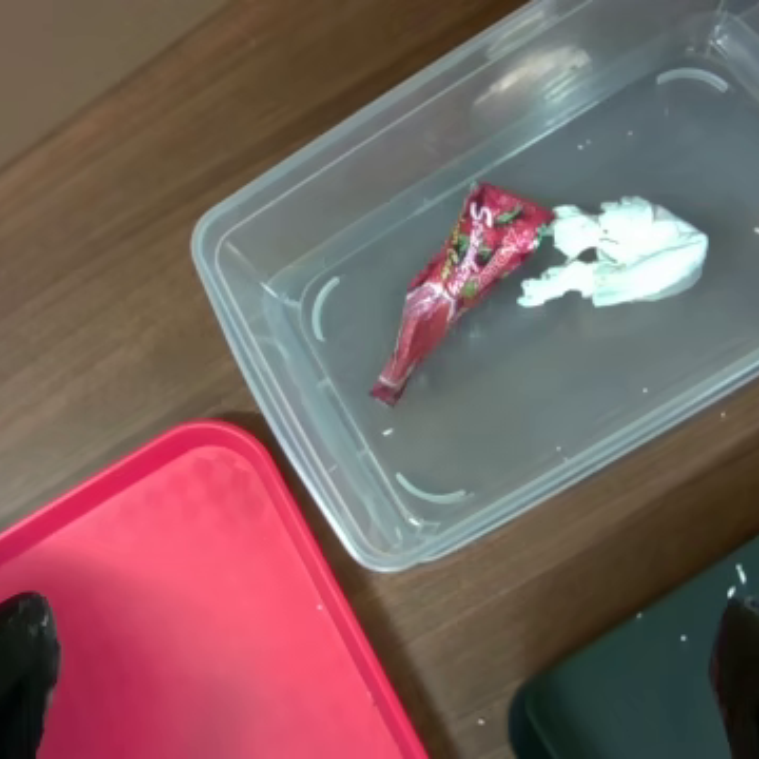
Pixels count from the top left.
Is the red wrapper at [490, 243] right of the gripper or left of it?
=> I'd say right.
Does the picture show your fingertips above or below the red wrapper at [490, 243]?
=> In the picture, the fingertips are below the red wrapper at [490, 243].
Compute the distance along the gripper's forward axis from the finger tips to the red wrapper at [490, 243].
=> About 11.7 in along the axis.
